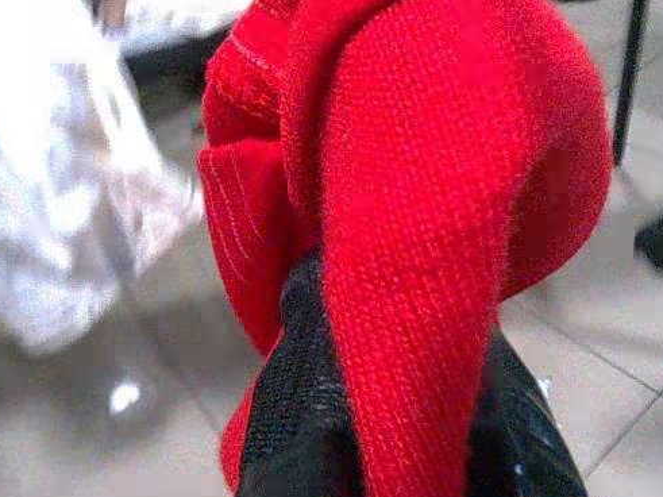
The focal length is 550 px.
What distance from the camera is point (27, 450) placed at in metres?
0.93

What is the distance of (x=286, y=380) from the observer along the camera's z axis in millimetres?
62

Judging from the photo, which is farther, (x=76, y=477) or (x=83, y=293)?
(x=76, y=477)

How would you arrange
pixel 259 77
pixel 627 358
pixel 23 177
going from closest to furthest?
pixel 259 77
pixel 23 177
pixel 627 358

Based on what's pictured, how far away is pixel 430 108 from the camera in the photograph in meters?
0.05

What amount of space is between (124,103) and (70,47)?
0.169ft

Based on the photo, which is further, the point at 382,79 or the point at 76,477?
the point at 76,477

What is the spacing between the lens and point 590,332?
36.20 inches

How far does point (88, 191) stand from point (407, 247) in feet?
1.18

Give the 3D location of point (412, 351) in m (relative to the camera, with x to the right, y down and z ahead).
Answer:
(0.008, 0.010, 0.051)

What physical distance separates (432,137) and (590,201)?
30 millimetres

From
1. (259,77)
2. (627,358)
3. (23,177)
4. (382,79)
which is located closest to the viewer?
(382,79)

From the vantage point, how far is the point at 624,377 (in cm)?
85.5

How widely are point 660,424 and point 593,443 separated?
10.5 cm

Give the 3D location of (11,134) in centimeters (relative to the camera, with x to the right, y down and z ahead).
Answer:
(-19.8, -7.0, 33.3)

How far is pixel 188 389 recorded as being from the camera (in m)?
0.97

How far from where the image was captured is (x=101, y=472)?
881mm

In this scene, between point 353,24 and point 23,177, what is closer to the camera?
point 353,24

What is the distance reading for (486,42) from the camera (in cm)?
4.9

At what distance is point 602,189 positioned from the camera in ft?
0.23

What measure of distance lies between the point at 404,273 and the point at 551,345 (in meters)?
0.95

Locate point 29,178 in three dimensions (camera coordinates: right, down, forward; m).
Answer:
(-0.190, -0.043, 0.338)
